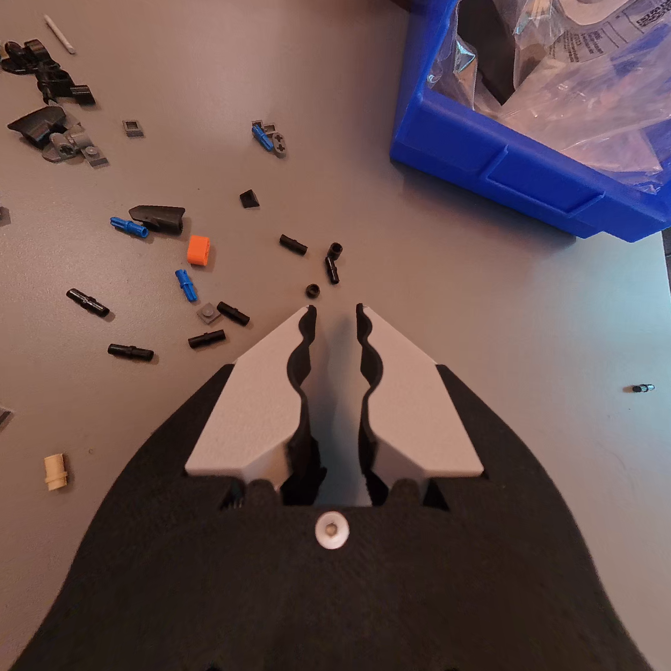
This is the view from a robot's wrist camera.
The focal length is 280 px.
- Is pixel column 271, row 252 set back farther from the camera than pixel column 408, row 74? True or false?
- False
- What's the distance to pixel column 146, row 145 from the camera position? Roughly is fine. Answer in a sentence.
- The distance from the camera to pixel column 146, row 145 is 6 in.
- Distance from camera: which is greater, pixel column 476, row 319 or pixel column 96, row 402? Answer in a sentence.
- Measured from the camera, the farther of pixel column 476, row 319 and pixel column 96, row 402 is pixel column 476, row 319.
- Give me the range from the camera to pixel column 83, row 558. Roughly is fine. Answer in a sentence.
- From the lens, pixel column 83, row 558 is about 2 in away.
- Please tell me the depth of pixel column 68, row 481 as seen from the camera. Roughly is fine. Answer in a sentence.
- The depth of pixel column 68, row 481 is 4 in.
